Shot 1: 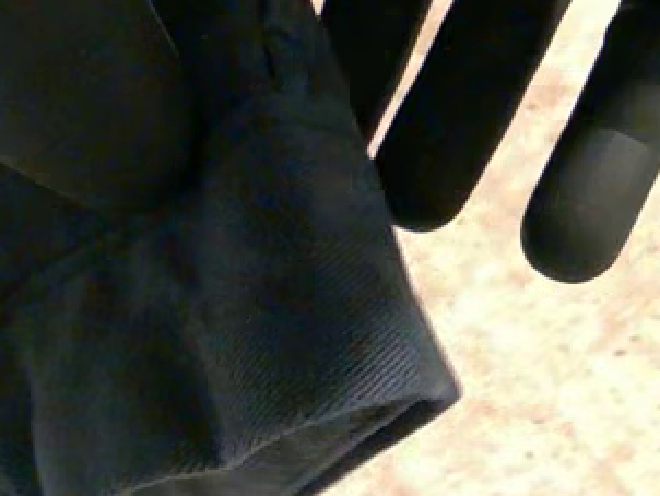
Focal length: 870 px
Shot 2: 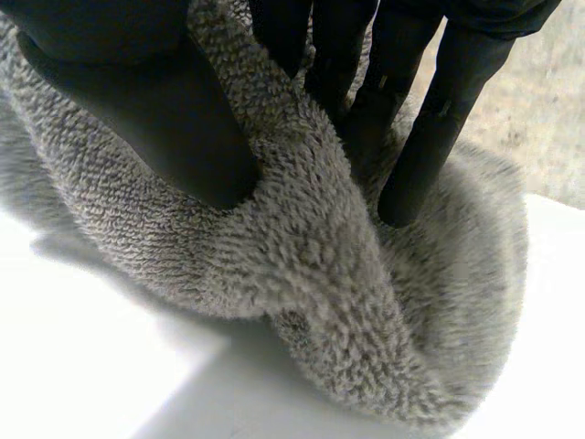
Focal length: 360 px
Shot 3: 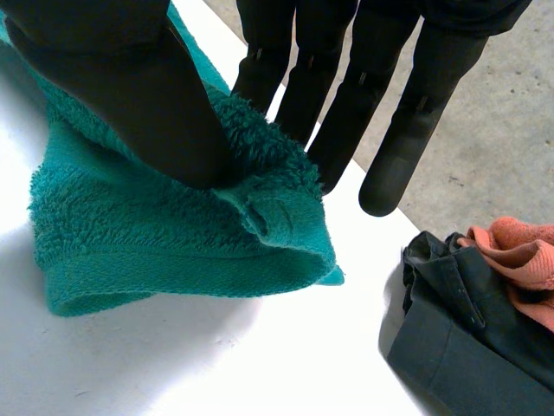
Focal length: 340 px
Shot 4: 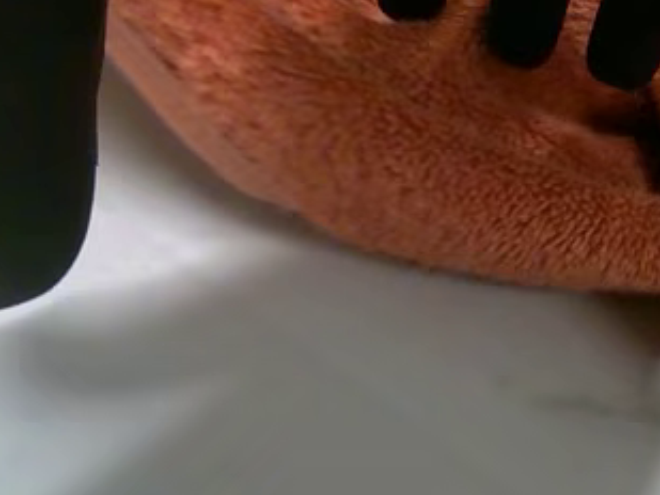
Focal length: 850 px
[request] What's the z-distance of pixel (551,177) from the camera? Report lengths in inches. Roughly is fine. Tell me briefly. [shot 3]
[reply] Around 22 in.
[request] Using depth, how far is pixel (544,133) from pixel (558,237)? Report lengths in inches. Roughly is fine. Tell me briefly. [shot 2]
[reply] About 10 in, straight-line.
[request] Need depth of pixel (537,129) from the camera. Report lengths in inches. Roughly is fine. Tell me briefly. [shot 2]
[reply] About 21 in from the camera.
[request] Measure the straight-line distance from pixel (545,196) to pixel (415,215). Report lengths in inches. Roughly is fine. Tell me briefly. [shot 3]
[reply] approx 8 in
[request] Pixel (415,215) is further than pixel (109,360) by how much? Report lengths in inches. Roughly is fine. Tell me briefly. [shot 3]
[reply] The gap is 21 in.
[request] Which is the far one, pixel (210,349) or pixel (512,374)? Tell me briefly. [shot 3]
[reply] Probably pixel (512,374).
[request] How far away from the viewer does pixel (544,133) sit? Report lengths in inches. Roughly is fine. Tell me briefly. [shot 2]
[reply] I'd say 21 in.
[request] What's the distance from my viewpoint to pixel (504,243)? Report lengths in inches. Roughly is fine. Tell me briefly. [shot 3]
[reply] 13 in from the camera.
